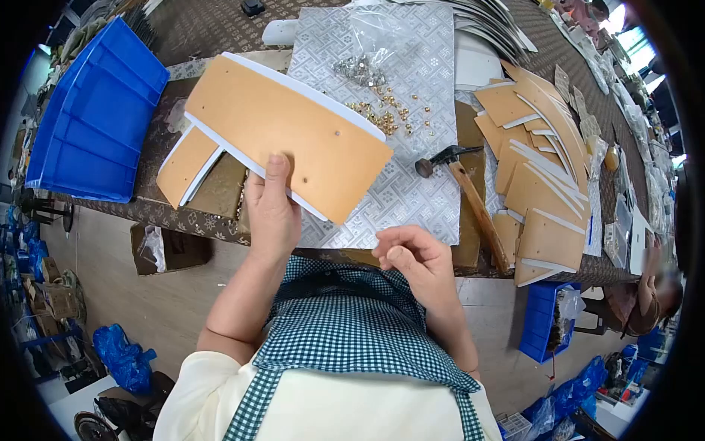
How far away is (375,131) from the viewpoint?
8.52 inches

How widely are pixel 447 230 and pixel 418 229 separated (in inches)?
4.74

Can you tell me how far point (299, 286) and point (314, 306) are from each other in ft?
0.539

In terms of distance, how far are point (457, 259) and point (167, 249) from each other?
1.132 metres

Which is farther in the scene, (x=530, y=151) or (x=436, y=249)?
(x=530, y=151)

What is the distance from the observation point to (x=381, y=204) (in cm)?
34.9

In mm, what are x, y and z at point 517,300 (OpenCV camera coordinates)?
(1066, 513, 1133)

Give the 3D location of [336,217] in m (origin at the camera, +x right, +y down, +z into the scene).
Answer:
(-0.017, -0.003, 0.240)

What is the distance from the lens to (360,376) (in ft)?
0.572

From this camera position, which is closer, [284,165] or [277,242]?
[284,165]

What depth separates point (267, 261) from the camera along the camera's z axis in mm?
243

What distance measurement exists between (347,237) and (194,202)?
281mm

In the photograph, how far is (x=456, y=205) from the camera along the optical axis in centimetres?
35.6

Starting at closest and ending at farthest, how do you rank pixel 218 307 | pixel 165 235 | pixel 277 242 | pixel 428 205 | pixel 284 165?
pixel 284 165 < pixel 277 242 < pixel 218 307 < pixel 428 205 < pixel 165 235

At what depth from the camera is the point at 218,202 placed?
34.2 centimetres

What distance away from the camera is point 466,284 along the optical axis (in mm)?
1118

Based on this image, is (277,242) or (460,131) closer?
(277,242)

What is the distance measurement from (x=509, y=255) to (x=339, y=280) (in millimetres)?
365

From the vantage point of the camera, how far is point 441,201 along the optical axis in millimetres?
356

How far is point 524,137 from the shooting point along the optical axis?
359 millimetres

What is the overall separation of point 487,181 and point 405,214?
0.628 feet

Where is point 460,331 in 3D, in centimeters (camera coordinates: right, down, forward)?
(15.5, 15.8, 27.4)

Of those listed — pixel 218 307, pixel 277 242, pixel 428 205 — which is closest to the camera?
pixel 277 242
